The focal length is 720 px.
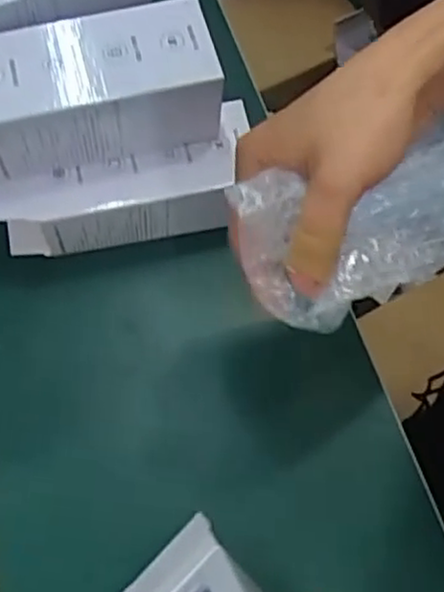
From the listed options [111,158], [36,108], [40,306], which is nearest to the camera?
[36,108]

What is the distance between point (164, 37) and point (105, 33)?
3.7 cm

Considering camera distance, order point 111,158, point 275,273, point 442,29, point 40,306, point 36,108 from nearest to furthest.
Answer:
point 442,29 < point 275,273 < point 36,108 < point 111,158 < point 40,306

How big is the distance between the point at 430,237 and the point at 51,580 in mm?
337

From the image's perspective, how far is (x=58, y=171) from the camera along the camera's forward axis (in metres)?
0.495

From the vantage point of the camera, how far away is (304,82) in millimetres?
1092

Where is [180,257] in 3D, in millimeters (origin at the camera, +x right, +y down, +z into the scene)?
(-32, -31, 568)

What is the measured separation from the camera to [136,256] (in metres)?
0.563

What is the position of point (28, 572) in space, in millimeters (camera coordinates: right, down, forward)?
(-129, 183, 492)

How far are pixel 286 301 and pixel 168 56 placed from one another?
7.73 inches

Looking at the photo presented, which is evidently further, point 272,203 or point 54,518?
point 54,518

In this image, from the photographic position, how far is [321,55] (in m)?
1.095

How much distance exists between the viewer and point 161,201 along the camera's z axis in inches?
19.79

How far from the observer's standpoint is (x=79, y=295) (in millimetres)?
556

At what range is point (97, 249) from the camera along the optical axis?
0.555m

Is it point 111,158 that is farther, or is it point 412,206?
point 111,158

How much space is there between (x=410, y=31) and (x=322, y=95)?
0.049 metres

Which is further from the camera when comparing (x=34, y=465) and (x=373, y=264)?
(x=34, y=465)

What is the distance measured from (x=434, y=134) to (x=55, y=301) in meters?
0.313

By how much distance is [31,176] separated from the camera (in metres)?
0.492

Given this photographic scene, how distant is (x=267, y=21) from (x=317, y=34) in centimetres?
8.0

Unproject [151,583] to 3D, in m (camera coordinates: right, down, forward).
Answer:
(-0.041, 0.165, 0.427)

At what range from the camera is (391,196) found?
33.7 cm
